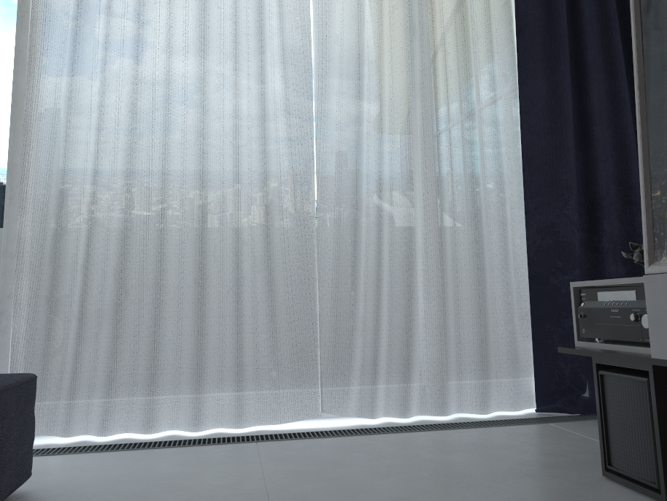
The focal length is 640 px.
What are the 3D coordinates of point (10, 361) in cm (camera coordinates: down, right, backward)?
(39, -115, -237)

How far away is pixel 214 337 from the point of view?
2500 mm

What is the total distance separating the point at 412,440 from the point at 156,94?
1628 millimetres

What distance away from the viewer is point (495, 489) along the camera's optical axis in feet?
5.32

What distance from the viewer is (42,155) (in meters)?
2.46

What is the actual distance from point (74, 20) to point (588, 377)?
2536 millimetres

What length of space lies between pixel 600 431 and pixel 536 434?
0.58 metres

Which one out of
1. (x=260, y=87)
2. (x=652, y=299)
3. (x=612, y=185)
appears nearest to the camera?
(x=652, y=299)

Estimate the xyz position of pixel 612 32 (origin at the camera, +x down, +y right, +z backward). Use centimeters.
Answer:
(-99, 127, -283)

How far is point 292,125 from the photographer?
8.54 ft

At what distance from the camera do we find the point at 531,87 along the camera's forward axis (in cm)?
278

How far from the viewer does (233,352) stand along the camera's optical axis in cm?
249

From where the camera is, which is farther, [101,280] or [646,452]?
[101,280]

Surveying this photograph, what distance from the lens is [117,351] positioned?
2.41 metres

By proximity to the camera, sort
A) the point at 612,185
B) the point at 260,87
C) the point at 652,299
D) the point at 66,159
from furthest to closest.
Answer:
the point at 612,185 → the point at 260,87 → the point at 66,159 → the point at 652,299

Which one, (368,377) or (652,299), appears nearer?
(652,299)

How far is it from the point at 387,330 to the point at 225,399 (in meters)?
0.68

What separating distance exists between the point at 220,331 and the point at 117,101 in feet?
3.26

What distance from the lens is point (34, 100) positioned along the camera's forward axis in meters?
2.45

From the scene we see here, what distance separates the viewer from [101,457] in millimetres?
2116

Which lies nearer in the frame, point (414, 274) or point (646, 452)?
point (646, 452)

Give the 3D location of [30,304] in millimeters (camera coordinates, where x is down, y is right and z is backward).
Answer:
(194, -1110, -2412)

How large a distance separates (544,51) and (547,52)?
0.02 meters
